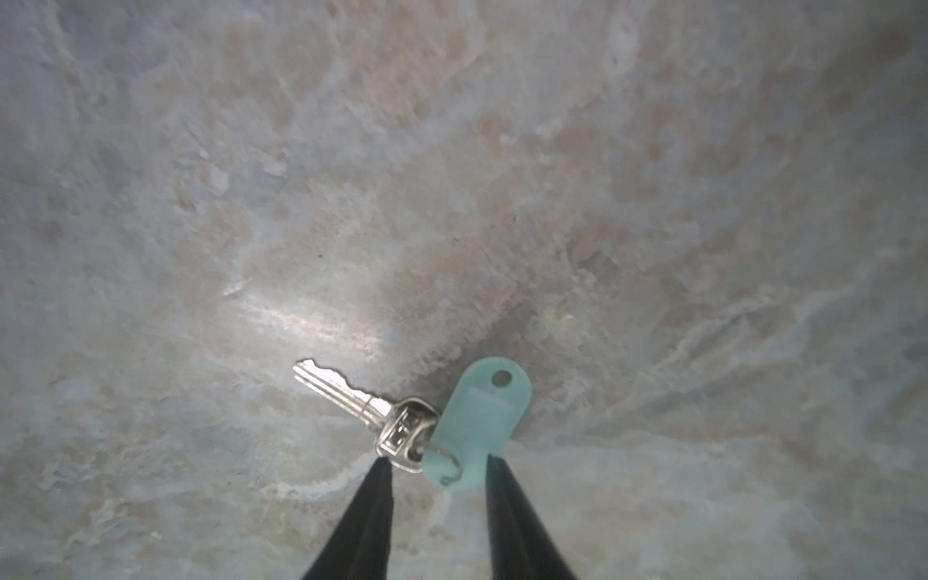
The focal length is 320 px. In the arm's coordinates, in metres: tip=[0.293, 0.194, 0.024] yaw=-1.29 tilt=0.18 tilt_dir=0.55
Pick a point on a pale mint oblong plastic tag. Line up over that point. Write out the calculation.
Pale mint oblong plastic tag: at (482, 413)
Where the gripper would land: (447, 448)
Offset right in the image: about 0.011 m
Offset up in the image: about 0.012 m
Image right, in the arm's axes = (cos(yaw), sin(yaw)) = (cos(-1.29), sin(-1.29)) = (0.277, -0.961)
Image up, in the arm's axes = (-sin(yaw), cos(yaw)) = (0.961, 0.277)
Move = offset right * image right + offset up * image up = 0.011 * (0.277, -0.961) + 0.012 * (0.961, 0.277) = (0.015, -0.007) m
New position = tip + move = (0.293, 0.194) + (0.015, -0.007) = (0.308, 0.187) m
Distance to move = sqrt(0.015^2 + (-0.007)^2) = 0.017 m
Lined up to begin with (within 0.02 m)? 0.017 < 0.02, so yes
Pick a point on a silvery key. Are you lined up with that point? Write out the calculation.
Silvery key: at (350, 398)
Where the gripper would land: (447, 448)
Offset right in the image: about -0.031 m
Offset up in the image: about 0.014 m
Image right, in the arm's axes = (cos(yaw), sin(yaw)) = (cos(-1.29), sin(-1.29)) = (0.277, -0.961)
Image up, in the arm's axes = (-sin(yaw), cos(yaw)) = (0.961, 0.277)
Move = offset right * image right + offset up * image up = -0.031 * (0.277, -0.961) + 0.014 * (0.961, 0.277) = (0.005, 0.034) m
New position = tip + move = (0.293, 0.194) + (0.005, 0.034) = (0.298, 0.228) m
Distance to move = sqrt(0.005^2 + 0.034^2) = 0.034 m
Lined up (within 0.02 m)? 0.034 >= 0.02, so no
